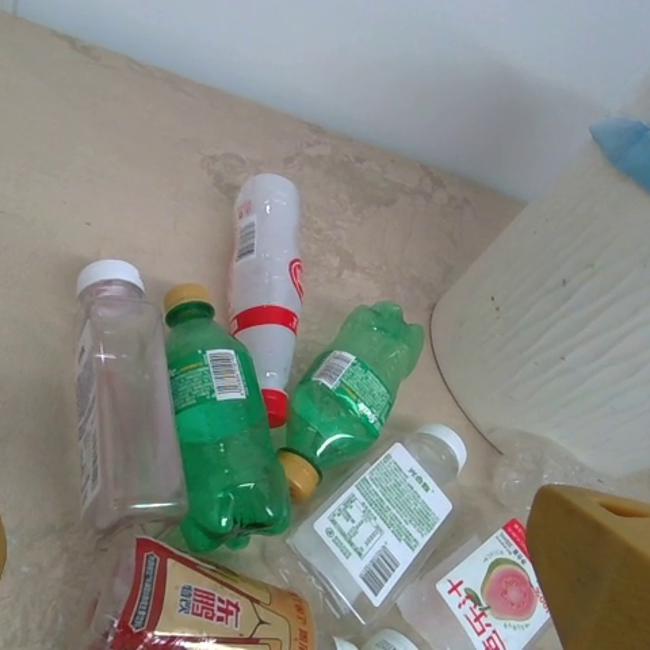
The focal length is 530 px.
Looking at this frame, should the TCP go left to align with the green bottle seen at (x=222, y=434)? Yes
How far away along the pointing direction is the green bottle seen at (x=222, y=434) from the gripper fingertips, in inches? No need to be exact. 6 in
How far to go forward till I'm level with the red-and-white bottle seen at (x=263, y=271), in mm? 284 mm
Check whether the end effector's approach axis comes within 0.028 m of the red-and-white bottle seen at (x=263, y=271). No
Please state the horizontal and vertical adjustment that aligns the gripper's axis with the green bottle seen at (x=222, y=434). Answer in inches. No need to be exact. Left 1 in / down 4 in
